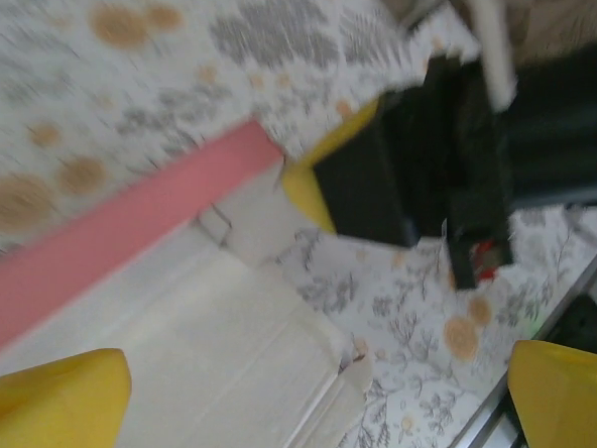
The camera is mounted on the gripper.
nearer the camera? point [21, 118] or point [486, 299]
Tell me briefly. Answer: Depth-wise, of point [21, 118] and point [486, 299], the nearer is point [21, 118].
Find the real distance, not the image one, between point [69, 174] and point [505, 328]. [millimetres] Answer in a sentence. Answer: Point [505, 328] lies at a distance from point [69, 174] of about 400 millimetres.
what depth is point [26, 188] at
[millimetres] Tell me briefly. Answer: The z-distance from the camera to point [26, 188] is 256 millimetres.
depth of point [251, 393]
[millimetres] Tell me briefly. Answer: By my estimate, point [251, 393] is 264 millimetres from the camera.
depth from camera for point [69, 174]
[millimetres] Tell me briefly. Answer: Point [69, 174] is at a depth of 270 millimetres.
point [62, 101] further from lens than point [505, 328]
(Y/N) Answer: N
